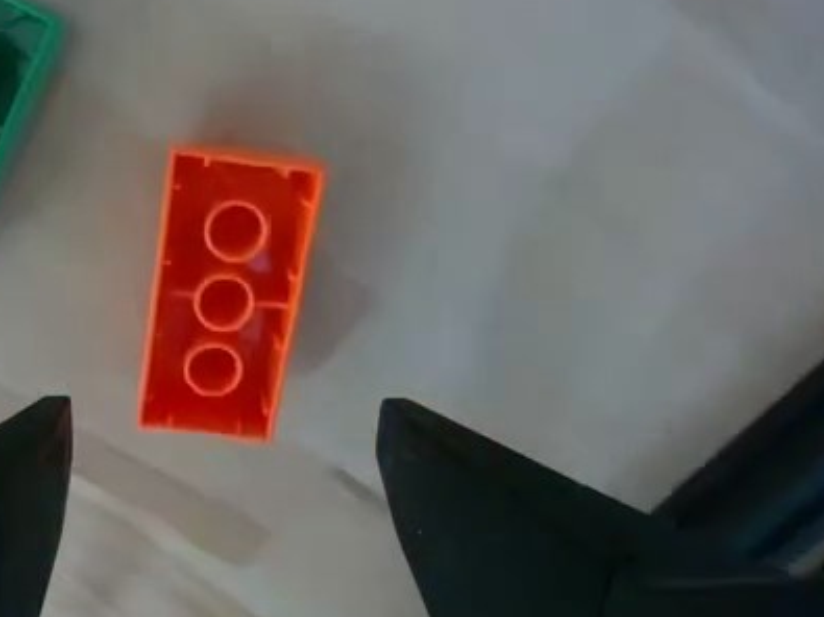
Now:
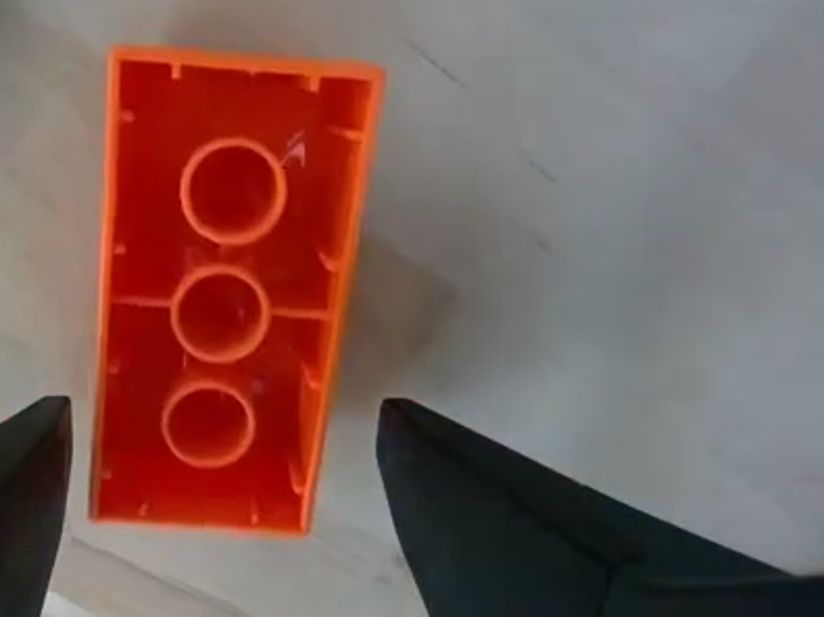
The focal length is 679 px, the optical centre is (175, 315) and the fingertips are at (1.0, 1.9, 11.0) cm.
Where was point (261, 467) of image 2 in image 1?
[244, 397]
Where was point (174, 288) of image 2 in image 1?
[197, 286]
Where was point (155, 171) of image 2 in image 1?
[191, 218]
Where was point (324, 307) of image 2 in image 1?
[286, 301]
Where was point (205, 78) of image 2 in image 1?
[222, 166]
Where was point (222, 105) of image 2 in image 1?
[231, 181]
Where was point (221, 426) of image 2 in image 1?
[221, 371]
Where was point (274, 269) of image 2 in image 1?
[257, 277]
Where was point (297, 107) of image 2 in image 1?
[274, 184]
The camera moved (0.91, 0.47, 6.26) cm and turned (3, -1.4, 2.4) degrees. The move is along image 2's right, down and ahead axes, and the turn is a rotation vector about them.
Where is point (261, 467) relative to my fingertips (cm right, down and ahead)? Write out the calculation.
Match in image 1: (244, 397)
Lens distortion: small
Without the rotation = (244, 397) rotated by (-3, 1.4, -2.4) degrees = (266, 430)
Disparity in y = 430 - 467 = -37 px
Pixels from centre = 430 - 315 = 115 px
Depth = (focal length * move down - pixels from centre * move ahead) / disparity = (679 * 0.47 - 115 * 6.26) / (-37) = (319.13 - 719.9) / (-37) = -400.77 / (-37) = 10.8 cm
Right of the camera = (x - centre x) * depth / focal length = (261 - 175) * 10.8 / 679 = 1.4 cm
Down from the camera = (y - centre y) * depth / focal length = (467 - 315) * 10.8 / 679 = 2.4 cm
Offset = (right, down, depth) - fingertips = (1.4, 2.4, 10.8) - (1.0, 1.9, 11.0) = (0.4, 0.5, -0.2) cm
If I closed now, would that point be between the fingertips? yes
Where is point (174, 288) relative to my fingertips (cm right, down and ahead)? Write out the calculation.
Match in image 1: (197, 286)
Lens distortion: small
Without the rotation = (197, 286) rotated by (-3, 1.4, -2.4) degrees = (213, 320)
Disparity in x = 213 - 174 = 39 px
Pixels from centre = 213 - 175 = 38 px
Depth = (focal length * move right - pixels from centre * move ahead) / disparity = (679 * 0.91 - 38 * 6.26) / 39 = (617.89 - 237.88) / 39 = 380.01 / 39 = 9.7 cm
Right of the camera = (x - centre x) * depth / focal length = (174 - 175) * 9.7 / 679 = 0.0 cm
Down from the camera = (y - centre y) * depth / focal length = (288 - 315) * 9.7 / 679 = -0.4 cm
Offset = (right, down, depth) - fingertips = (0.0, -0.4, 9.7) - (1.0, 1.9, 11.0) = (-1.0, -2.3, -1.3) cm
If I closed now, would that point be between the fingertips? no
